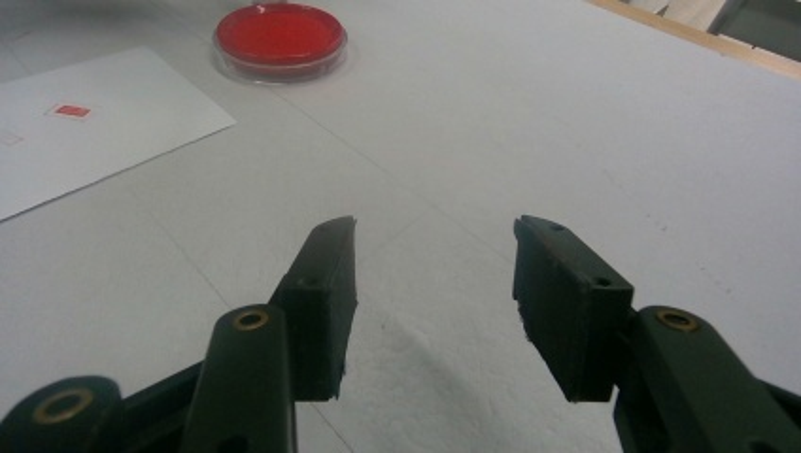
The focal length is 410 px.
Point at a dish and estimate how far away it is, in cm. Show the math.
Position in the image: (282, 38)
Endpoints: (214, 41), (346, 41)
Apparent size = 346 − 214 = 132 px
True size ≈ 7.6 cm
Distance = focal length × true size ÷ apparent size = 410 × 7.6 ÷ 132 = 23.6 cm
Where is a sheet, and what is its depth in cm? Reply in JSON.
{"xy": [84, 127], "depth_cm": 19.8}
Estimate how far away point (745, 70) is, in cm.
29.9
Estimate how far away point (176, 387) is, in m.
0.062
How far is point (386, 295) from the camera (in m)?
0.154
